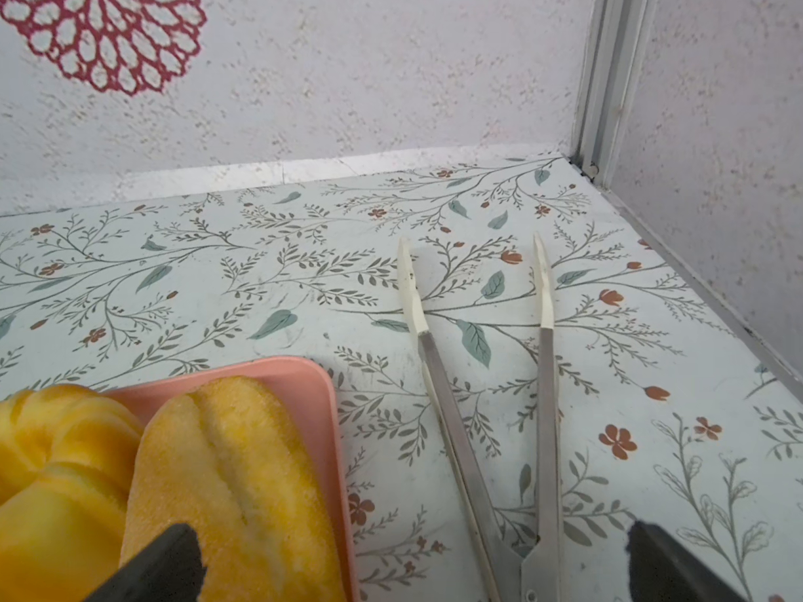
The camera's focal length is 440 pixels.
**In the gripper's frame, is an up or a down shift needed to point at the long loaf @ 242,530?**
down

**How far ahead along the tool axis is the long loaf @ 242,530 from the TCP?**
3.4 centimeters

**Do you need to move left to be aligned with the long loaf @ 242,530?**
yes

